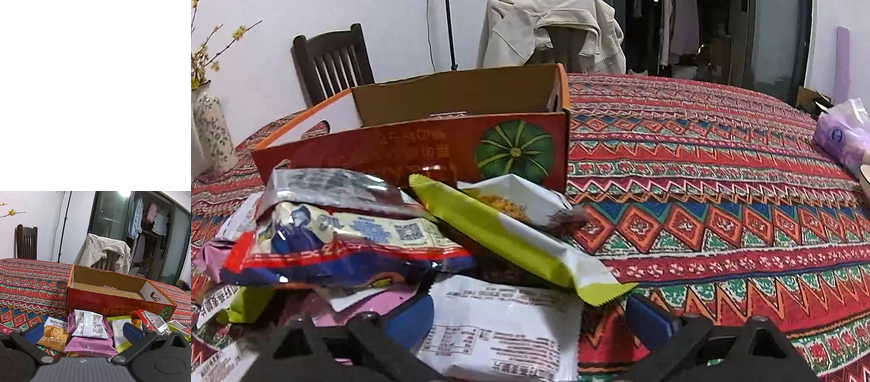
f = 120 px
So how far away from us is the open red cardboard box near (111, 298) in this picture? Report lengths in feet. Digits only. 0.9
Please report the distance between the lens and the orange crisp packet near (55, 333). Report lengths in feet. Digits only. 0.7
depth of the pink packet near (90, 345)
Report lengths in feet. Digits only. 0.5
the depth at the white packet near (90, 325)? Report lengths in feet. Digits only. 0.7
